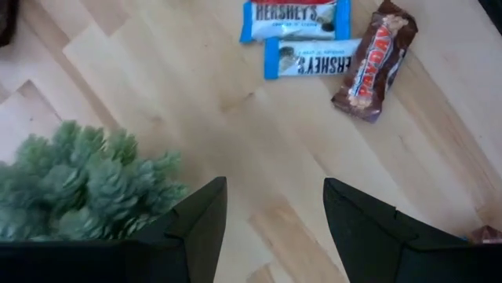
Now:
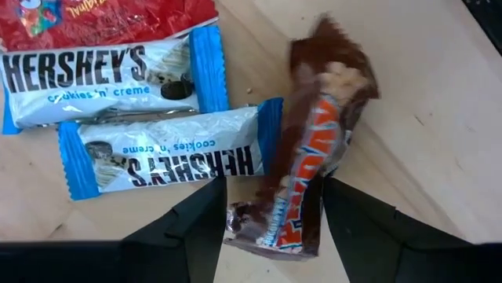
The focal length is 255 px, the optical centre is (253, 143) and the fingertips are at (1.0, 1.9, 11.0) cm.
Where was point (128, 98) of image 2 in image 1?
[306, 28]
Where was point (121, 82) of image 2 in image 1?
[305, 19]
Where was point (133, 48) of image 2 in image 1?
[312, 5]
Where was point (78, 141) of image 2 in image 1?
[277, 47]
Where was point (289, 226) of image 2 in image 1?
[365, 88]
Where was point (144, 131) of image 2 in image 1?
[310, 44]
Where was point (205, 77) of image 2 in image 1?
[339, 22]
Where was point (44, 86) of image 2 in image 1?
[272, 18]
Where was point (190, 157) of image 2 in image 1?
[330, 58]
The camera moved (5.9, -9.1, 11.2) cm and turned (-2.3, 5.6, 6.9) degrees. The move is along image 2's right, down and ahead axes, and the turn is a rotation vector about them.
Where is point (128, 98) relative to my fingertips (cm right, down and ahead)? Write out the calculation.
Match in image 1: (306, 28)
Lens distortion: small
Without the rotation = (306, 28) rotated by (2.3, -5.6, -6.9) degrees = (266, 13)
Parallax in x = 266 - 128 = 138 px
Pixels from centre = 266 - 253 = 13 px
Depth = (focal length × move right - pixels from centre × move ahead) / parallax = (255 × 5.9 - 13 × 11.2) / 138 = (1504.5 - 145.6) / 138 = 1358.9 / 138 = 9.8 cm
Right of the camera = (x - centre x) × depth / focal length = (128 - 253) × 9.8 / 255 = -4.8 cm
Down from the camera = (y - centre y) × depth / focal length = (98 - 143) × 9.8 / 255 = -1.7 cm
Offset = (right, down, depth) - fingertips = (-4.8, -1.7, 9.8) - (1.0, 1.9, 11.0) = (-5.8, -3.6, -1.2) cm
Between the fingers? no
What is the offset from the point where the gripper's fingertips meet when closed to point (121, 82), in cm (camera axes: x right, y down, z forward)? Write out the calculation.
Match in image 1: (305, 19)
Lens distortion: small
Without the rotation = (305, 19) rotated by (2.3, -5.6, -6.9) degrees = (264, 4)
Parallax in x = 264 - 121 = 143 px
Pixels from centre = 264 - 253 = 11 px
Depth = (focal length × move right - pixels from centre × move ahead) / parallax = (255 × 5.9 - 11 × 11.2) / 143 = (1504.5 - 123.2) / 143 = 1381.3 / 143 = 9.7 cm
Right of the camera = (x - centre x) × depth / focal length = (121 - 253) × 9.7 / 255 = -5.0 cm
Down from the camera = (y - centre y) × depth / focal length = (82 - 143) × 9.7 / 255 = -2.3 cm
Offset = (right, down, depth) - fingertips = (-5.0, -2.3, 9.7) - (1.0, 1.9, 11.0) = (-6.0, -4.2, -1.3) cm
Between the fingers? no
